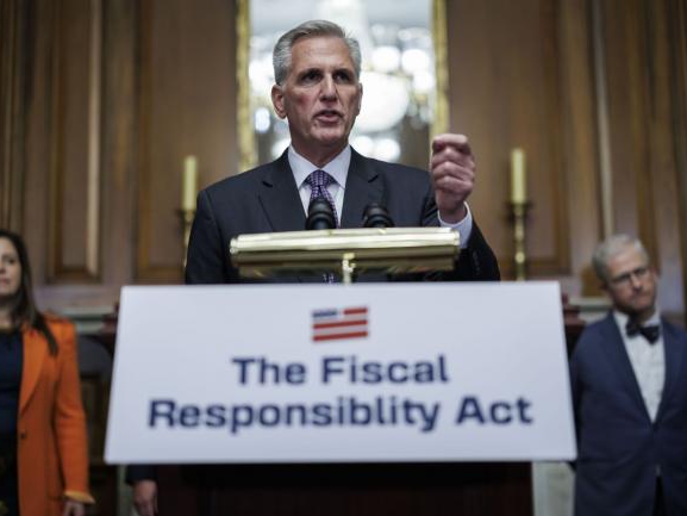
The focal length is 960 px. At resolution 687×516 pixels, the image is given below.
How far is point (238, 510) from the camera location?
130 centimetres

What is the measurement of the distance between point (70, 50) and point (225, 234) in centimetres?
312

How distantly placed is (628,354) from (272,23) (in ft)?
8.03

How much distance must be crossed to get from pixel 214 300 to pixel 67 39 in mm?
3972

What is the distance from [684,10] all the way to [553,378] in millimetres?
4032

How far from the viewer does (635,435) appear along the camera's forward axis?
3485mm

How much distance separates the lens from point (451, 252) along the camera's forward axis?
4.52 feet

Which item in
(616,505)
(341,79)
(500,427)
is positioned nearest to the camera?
(500,427)

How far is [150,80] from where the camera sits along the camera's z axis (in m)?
4.87

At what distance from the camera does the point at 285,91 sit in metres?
2.22

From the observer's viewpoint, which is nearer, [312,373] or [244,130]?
[312,373]

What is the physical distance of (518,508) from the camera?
1.29 m

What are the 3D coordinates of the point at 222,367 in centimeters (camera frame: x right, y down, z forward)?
(-15, 14, 122)

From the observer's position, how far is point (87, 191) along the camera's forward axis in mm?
4689

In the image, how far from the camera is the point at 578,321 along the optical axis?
3.93 m

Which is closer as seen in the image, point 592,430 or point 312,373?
point 312,373

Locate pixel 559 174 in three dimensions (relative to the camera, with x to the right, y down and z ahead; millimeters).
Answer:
(1069, -413, 4763)

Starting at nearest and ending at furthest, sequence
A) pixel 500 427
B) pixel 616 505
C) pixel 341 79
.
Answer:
pixel 500 427 → pixel 341 79 → pixel 616 505

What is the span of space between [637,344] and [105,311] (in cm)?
227

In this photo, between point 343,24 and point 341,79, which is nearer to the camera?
point 341,79

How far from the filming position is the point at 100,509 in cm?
432

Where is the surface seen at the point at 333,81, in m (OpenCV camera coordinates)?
(-0.02, -0.39, 2.11)

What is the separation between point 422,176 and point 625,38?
10.0 ft
